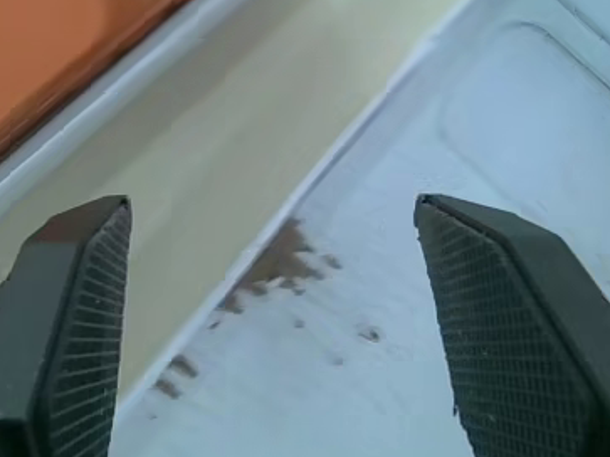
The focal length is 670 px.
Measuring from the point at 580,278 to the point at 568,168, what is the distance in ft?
0.438

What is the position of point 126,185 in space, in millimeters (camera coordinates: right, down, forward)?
(-47, -11, 171)

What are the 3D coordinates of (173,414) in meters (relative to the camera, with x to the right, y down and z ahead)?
(-0.033, 0.046, 0.166)

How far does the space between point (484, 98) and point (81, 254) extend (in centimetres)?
15.1

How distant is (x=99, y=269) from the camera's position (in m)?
0.078

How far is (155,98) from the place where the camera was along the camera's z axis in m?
0.176

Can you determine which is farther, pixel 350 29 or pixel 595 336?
pixel 350 29

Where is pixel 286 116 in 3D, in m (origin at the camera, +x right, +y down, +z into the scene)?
(-0.005, -0.031, 0.184)

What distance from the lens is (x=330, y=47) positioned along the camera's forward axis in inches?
7.47

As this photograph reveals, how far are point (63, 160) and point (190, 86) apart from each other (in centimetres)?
4.0

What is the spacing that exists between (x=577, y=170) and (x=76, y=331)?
170 millimetres

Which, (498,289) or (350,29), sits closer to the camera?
(498,289)

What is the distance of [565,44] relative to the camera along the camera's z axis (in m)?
0.205

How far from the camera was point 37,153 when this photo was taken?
0.159m

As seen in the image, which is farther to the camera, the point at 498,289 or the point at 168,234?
the point at 168,234

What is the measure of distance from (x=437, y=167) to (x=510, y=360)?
0.119 metres

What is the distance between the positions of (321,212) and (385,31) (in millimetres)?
58

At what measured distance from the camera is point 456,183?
0.191m

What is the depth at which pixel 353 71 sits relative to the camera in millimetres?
190

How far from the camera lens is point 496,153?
0.196 metres

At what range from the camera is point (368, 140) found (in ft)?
0.613
